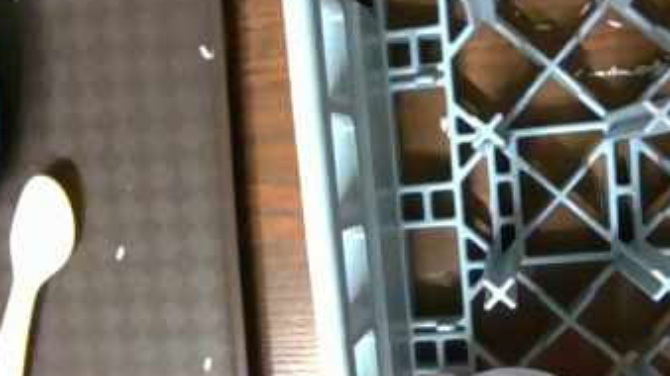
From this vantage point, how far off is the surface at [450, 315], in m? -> Roughly 0.283 meters from the viewpoint.
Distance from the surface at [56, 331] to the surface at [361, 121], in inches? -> I get 8.3 inches.
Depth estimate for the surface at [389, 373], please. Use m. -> The depth is 0.251 meters.
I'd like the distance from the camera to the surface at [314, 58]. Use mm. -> Somewhere near 207 millimeters.
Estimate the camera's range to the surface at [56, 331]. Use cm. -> The depth is 34.8 centimeters.
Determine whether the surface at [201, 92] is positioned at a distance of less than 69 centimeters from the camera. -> yes
